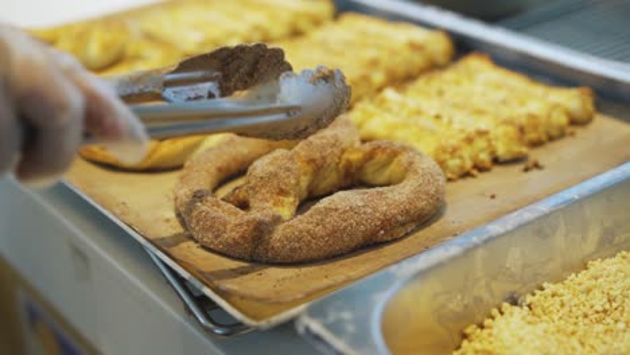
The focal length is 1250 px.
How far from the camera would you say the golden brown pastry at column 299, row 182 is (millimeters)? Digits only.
745
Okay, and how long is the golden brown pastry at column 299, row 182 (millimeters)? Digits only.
155
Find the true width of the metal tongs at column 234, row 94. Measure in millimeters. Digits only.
46
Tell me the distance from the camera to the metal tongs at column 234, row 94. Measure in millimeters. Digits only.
674
